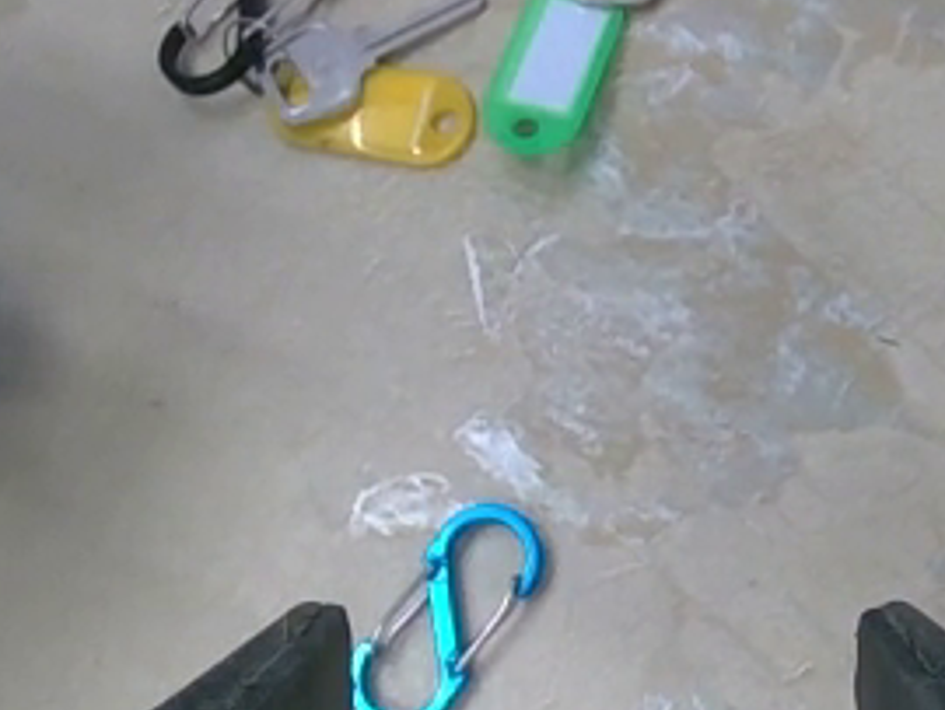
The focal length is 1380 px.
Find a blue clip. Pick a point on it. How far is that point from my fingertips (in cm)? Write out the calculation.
Where the fingertips would meet: at (600, 633), depth ≈ 15.0 cm
Blue clip: at (435, 592), depth ≈ 28.0 cm
Ahead = object depth - fingertip depth = 28.0 - 15.0 = 13.0 cm
Right of the fingertips ≈ -3.4 cm
Down from the fingertips ≈ 0.6 cm
Total distance = √(ahead² + right² + down²) = √(13.0² + (-3.4)² + 0.6²) = 13.5 cm
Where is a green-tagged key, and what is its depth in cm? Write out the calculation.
Location: (561, 47)
Edge pixels: (506, 52), (595, 94)
Size in the image = √((595 - 506)² + (94 - 52)²) = 98 px
Actual size ≈ 2.2 cm
Depth = focal length × actual size / size in the image = 1380 × 2.2 / 98 = 31.0 cm
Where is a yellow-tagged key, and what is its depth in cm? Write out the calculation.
Location: (414, 117)
Edge pixels: (372, 68), (372, 159)
Size in the image = 159 - 68 = 91 px
Actual size ≈ 2.1 cm
Depth = focal length × actual size / size in the image = 1380 × 2.1 / 91 = 31.8 cm
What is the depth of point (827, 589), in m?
0.274
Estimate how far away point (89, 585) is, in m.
0.295
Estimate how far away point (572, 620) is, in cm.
27.9
